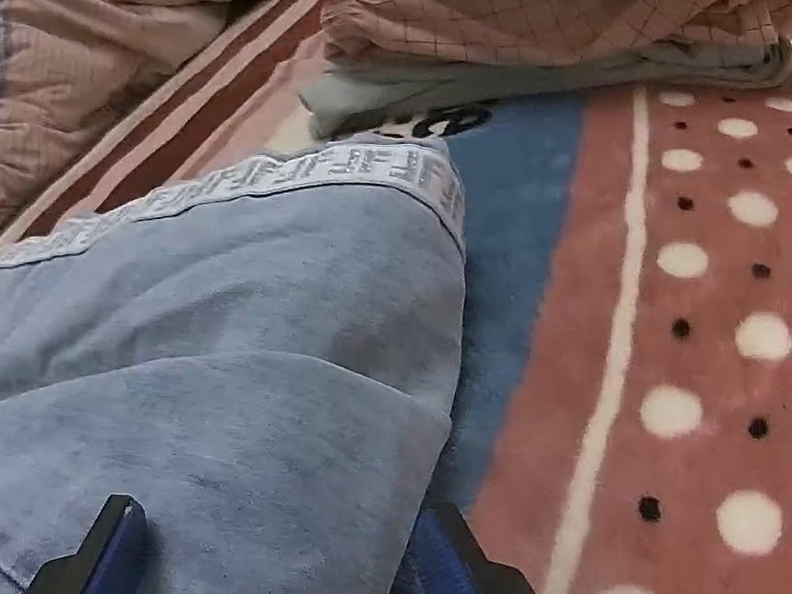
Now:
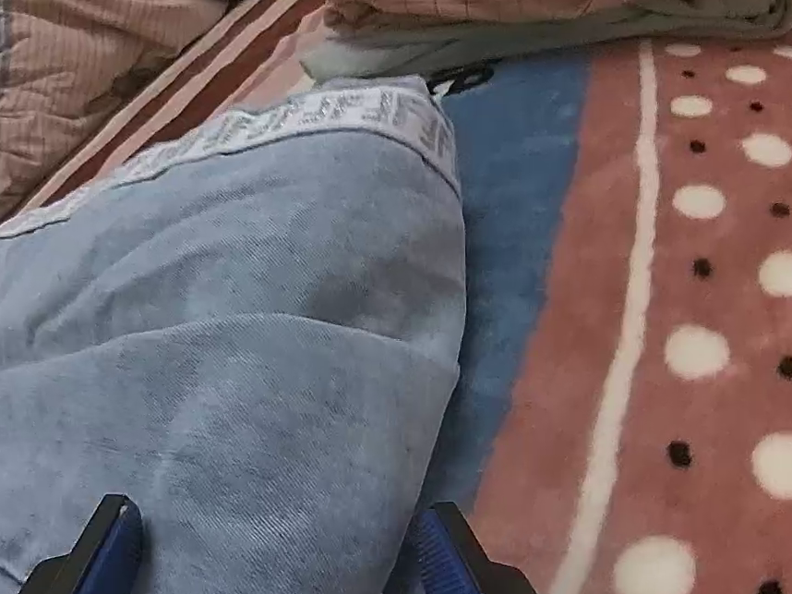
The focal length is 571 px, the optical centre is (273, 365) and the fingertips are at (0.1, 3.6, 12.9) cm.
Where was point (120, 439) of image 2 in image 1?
[139, 454]
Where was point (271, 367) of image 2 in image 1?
[298, 406]
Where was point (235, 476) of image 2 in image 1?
[260, 508]
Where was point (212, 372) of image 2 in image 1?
[241, 402]
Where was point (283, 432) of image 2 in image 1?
[305, 472]
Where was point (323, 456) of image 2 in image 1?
[337, 499]
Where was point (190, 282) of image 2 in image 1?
[222, 318]
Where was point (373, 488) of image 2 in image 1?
[375, 532]
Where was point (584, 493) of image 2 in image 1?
[559, 543]
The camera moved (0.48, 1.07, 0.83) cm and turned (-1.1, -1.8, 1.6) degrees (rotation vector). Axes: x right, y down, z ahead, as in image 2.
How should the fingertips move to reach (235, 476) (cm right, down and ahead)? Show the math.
In image 1: (260, 508)
Lens distortion: too large to triangulate
Estimated depth ≈ 11.3 cm
Right of the camera = (x - centre x) * depth / focal length = (235 - 273) * 11.3 / 571 = -0.8 cm
Down from the camera = (y - centre y) * depth / focal length = (476 - 365) * 11.3 / 571 = 2.2 cm
From the fingertips = (right, down, depth) - fingertips = (-0.8, 2.2, 11.3) - (0.1, 3.6, 12.9) = (-0.9, -1.4, -1.6) cm
Between the fingers? maybe
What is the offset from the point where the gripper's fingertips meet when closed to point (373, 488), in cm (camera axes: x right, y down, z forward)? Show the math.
In image 1: (375, 532)
Lens distortion: too large to triangulate
Estimated depth ≈ 11.8 cm
Right of the camera = (x - centre x) * depth / focal length = (373 - 273) * 11.8 / 571 = 2.1 cm
Down from the camera = (y - centre y) * depth / focal length = (488 - 365) * 11.8 / 571 = 2.5 cm
From the fingertips = (right, down, depth) - fingertips = (2.1, 2.5, 11.8) - (0.1, 3.6, 12.9) = (2.0, -1.1, -1.1) cm
Between the fingers? maybe
